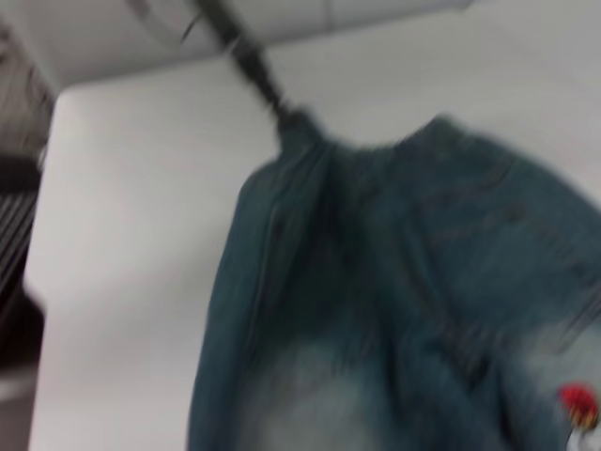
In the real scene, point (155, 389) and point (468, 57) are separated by 0.545 m, point to point.
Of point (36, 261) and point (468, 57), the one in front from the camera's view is point (36, 261).
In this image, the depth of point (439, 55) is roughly 0.726 m.
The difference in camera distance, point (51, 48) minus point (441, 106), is 0.107 m.
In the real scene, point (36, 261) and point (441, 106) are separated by 0.439 m, point to point.
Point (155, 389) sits 0.390 m from the camera.
